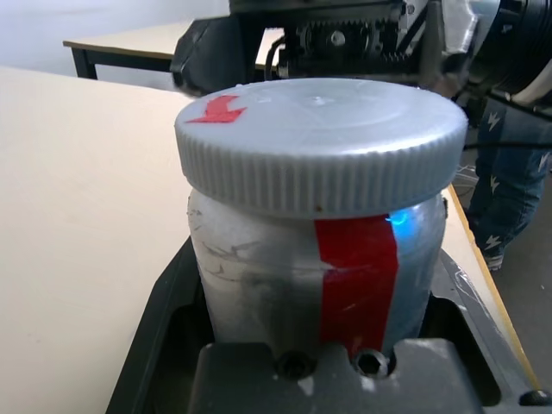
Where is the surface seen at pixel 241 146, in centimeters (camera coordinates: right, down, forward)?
(-0.6, -1.1, 5.8)

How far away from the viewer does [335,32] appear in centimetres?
17.0

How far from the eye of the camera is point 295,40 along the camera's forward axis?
7.03 inches

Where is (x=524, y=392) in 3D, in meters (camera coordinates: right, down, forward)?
(0.044, 0.033, 0.061)

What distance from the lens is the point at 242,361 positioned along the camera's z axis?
0.202 feet

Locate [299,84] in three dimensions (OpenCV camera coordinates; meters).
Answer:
(0.006, -0.035, 0.095)

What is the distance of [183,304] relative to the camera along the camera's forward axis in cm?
8.2

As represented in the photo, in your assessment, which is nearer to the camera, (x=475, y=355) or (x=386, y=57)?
(x=475, y=355)

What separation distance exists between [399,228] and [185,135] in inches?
1.76

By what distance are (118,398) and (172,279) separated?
0.032 meters

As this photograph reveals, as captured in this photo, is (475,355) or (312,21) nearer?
(475,355)

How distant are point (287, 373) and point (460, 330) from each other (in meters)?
0.042

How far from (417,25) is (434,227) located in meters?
0.127

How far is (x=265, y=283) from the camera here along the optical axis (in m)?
0.067

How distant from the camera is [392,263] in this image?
2.54 inches

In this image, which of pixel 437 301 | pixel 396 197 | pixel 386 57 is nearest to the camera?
pixel 396 197

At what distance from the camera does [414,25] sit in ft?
0.507

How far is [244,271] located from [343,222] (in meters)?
0.022

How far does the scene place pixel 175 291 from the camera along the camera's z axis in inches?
3.39

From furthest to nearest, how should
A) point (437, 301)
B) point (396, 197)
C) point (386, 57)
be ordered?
point (386, 57) → point (437, 301) → point (396, 197)

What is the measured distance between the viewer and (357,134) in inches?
2.39

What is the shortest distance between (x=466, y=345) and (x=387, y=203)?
0.132ft
